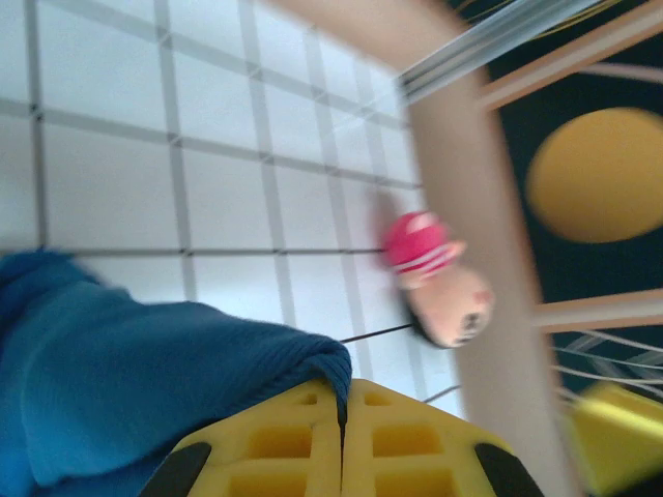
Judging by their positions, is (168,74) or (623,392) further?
(168,74)

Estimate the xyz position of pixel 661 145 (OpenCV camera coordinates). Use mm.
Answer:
(410, -130, 501)

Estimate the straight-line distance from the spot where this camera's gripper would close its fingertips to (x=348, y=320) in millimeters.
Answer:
367

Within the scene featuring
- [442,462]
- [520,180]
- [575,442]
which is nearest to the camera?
[442,462]

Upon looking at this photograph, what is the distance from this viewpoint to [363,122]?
1.851 ft

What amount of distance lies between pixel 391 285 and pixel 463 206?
229 mm

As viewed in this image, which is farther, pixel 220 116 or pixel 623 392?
pixel 220 116

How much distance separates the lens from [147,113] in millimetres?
340

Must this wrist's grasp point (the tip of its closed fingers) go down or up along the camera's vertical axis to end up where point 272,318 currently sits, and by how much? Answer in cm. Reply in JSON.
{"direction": "down", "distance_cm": 2.9}

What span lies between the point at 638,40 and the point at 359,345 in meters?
0.52

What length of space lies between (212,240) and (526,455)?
0.56m

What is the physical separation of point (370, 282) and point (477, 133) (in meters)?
0.33

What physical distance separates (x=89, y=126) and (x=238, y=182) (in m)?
0.13

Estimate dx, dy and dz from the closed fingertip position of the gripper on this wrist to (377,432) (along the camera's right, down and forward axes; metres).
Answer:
(0.007, -0.003, -0.024)

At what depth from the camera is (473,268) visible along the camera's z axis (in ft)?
2.14

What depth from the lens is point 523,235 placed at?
607mm

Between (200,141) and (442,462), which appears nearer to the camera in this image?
(442,462)

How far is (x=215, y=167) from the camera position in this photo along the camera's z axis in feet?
1.24

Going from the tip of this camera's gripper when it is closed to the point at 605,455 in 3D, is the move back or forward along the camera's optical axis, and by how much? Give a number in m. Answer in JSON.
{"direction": "forward", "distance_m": 0.097}

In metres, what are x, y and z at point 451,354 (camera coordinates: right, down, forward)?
(0.177, 0.151, 0.596)

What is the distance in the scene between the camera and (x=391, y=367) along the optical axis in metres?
0.49

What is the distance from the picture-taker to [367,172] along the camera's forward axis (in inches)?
21.53

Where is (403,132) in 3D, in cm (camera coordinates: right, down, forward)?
(11.6, -18.6, 64.0)

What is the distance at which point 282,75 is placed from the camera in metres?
0.47

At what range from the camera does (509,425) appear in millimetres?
615

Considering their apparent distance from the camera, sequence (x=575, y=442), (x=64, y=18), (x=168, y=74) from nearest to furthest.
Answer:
1. (x=575, y=442)
2. (x=64, y=18)
3. (x=168, y=74)

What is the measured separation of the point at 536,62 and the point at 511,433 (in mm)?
554
